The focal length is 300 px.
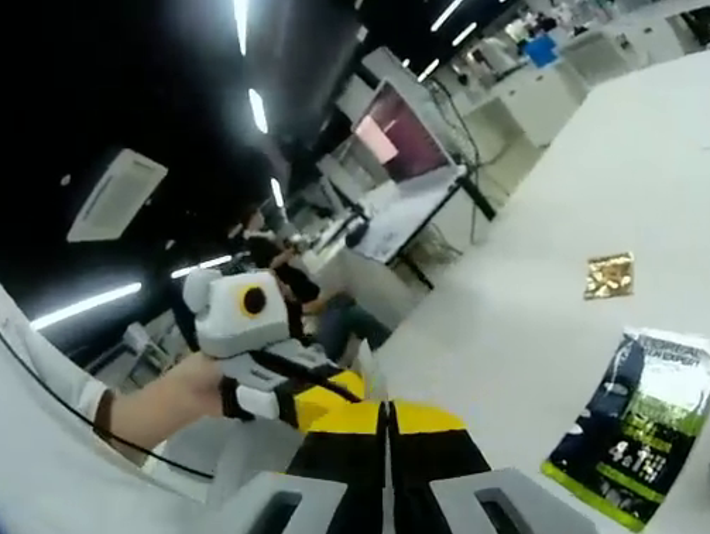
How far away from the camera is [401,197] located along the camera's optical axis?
81.1 centimetres

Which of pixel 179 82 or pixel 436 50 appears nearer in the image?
pixel 179 82

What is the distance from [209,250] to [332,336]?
11.647 ft

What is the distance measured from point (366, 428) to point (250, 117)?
3730 mm

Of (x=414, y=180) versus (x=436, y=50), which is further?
(x=436, y=50)

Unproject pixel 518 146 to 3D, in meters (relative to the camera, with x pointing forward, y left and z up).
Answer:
(2.828, -1.818, 1.389)

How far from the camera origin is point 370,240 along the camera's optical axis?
73.1cm

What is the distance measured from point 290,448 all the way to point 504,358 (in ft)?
0.857

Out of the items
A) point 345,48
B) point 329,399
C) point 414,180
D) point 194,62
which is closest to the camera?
point 329,399

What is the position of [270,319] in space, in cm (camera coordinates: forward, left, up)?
(25.0, 7.4, -4.5)

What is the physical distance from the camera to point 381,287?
6.508 ft

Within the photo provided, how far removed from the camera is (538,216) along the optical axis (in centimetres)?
46.9

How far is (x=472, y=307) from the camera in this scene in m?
0.445

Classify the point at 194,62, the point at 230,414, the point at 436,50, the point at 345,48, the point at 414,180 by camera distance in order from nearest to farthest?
the point at 230,414
the point at 345,48
the point at 414,180
the point at 194,62
the point at 436,50

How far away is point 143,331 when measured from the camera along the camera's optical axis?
405.7 centimetres

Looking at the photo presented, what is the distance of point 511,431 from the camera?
230mm

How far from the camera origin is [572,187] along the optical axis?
0.435 metres

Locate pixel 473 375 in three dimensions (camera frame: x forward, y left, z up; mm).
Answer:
(336, -145, -136)

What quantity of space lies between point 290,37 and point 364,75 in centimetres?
22.6

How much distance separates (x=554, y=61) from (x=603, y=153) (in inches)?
87.49

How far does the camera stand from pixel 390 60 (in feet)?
12.655

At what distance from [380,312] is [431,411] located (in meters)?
1.894

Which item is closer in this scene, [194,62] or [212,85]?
[194,62]
